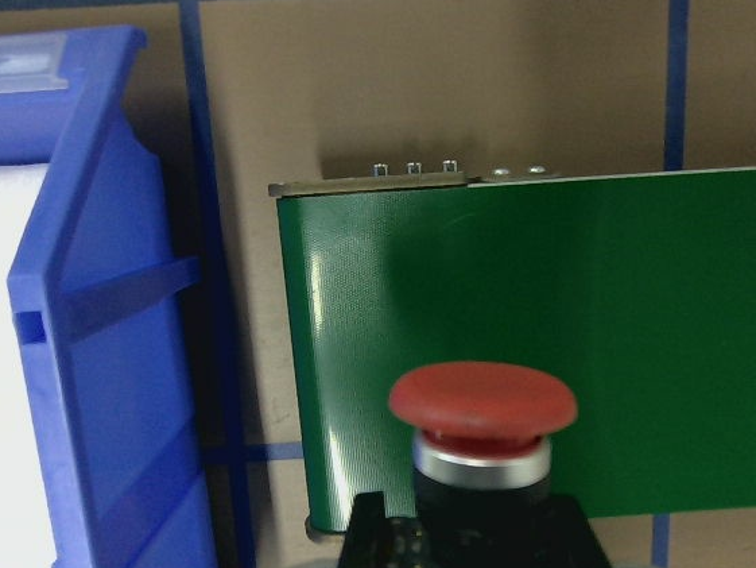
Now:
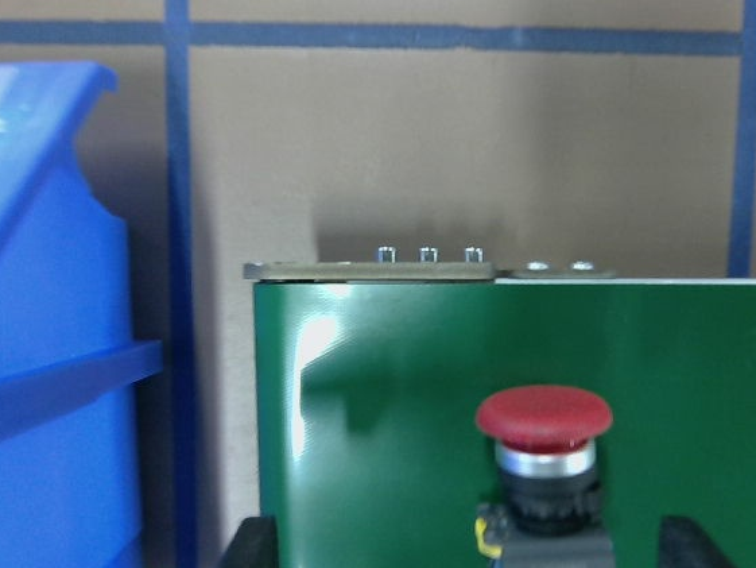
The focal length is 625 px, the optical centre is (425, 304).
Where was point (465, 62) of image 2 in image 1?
[435, 0]
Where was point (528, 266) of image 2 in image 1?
[494, 172]
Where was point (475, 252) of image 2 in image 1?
[451, 164]
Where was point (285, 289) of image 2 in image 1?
[303, 202]
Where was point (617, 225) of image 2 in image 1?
[571, 136]
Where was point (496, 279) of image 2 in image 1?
[468, 184]
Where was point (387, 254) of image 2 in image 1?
[381, 169]
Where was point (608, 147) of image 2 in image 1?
[560, 68]
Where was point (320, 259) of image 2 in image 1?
[325, 178]
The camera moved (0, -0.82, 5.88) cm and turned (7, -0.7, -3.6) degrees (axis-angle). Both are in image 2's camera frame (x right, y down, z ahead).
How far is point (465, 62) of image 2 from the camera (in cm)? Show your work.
Same point in image 1: (435, 0)
Lens distortion: small
Without the rotation = (435, 0) rotated by (-7, 0.7, 3.6) degrees = (458, 91)
Parallax in y = 91 − 62 = 29 px
Pixels from centre = 91 − 304 = -213 px
Depth = (focal length × move down − pixels from centre × move ahead) / parallax = (625 × (-0.82) − (-213) × 5.88) / 29 = (-512.5 − (-1252.44)) / 29 = 739.94 / 29 = 25.5 cm
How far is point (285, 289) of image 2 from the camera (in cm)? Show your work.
Same point in image 1: (303, 202)
Lens distortion: small
Without the rotation = (303, 202) rotated by (-7, 0.7, 3.6) degrees = (317, 272)
Parallax in x = 317 − 285 = 32 px
Pixels from centre = 317 − 425 = -108 px
Depth = (focal length × move right − pixels from centre × move ahead) / parallax = (625 × 0 − (-108) × 5.88) / 32 = (0 − (-635.04)) / 32 = 635.04 / 32 = 19.8 cm
